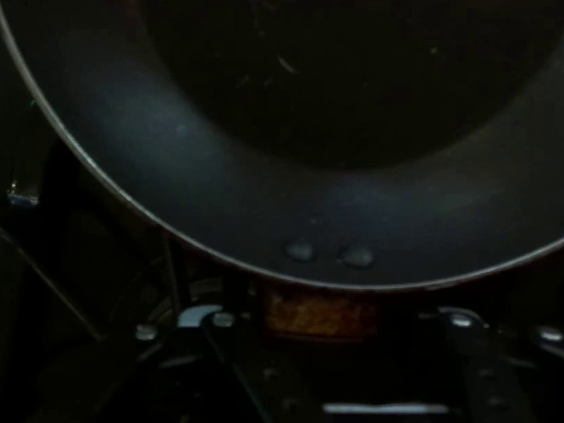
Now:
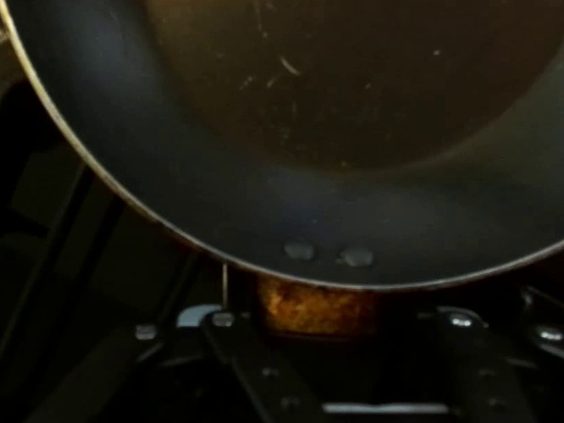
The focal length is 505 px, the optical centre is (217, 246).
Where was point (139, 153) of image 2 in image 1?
moved
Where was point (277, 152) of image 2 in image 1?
moved
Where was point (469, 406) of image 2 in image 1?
on the gripper
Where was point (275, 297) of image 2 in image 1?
moved
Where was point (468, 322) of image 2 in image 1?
on the gripper
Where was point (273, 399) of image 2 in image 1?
on the gripper
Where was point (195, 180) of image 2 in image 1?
moved
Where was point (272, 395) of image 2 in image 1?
on the gripper
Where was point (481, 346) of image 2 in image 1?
on the gripper
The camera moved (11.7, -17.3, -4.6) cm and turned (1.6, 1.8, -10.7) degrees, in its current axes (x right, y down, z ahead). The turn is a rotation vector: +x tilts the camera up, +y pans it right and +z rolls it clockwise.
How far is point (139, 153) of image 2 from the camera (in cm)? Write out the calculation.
In image 1: it moved, so can't triangulate
Depth ≈ 14.4 cm
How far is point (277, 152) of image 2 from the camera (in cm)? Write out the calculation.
In image 1: it moved, so can't triangulate
Depth ≈ 16.5 cm
